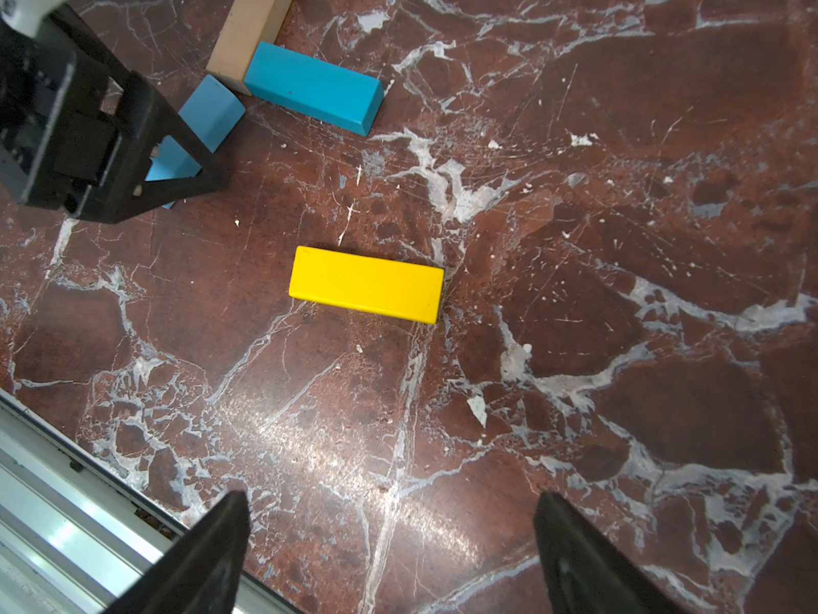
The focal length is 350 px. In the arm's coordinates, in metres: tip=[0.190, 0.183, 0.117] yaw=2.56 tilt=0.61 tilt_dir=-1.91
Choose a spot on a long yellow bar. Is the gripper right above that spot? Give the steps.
Long yellow bar: at (366, 284)
Spot straight below the gripper: (425, 422)
Gap right in the image ~ -0.034 m
Gap up in the image ~ 0.075 m
Image right, in the arm's axes = (cos(yaw), sin(yaw)) = (cos(2.56), sin(2.56)) = (-0.836, 0.549)
Image up, in the arm's axes = (-sin(yaw), cos(yaw)) = (-0.549, -0.836)
Move = gap right * image right + gap up * image up = -0.034 * (-0.836, 0.549) + 0.075 * (-0.549, -0.836) = (-0.013, -0.081) m
New position = tip + move = (0.190, 0.183) + (-0.013, -0.081) = (0.177, 0.102) m
Distance to move = sqrt((-0.013)**2 + (-0.081)**2) = 0.082 m
Lined up (within 0.02 m)? 0.082 >= 0.02, so no
